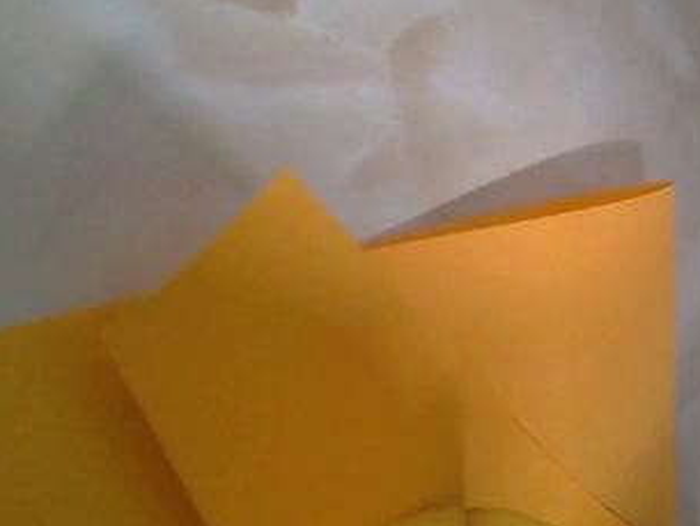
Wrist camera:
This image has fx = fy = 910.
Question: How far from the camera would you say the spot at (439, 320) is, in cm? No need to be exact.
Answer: 9

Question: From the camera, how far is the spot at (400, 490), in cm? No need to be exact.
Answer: 9

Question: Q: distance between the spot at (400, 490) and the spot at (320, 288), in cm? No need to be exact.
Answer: 2

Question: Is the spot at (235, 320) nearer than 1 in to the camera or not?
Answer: nope

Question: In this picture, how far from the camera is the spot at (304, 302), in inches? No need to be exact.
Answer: 3

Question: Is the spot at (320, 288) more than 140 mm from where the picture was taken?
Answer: nope

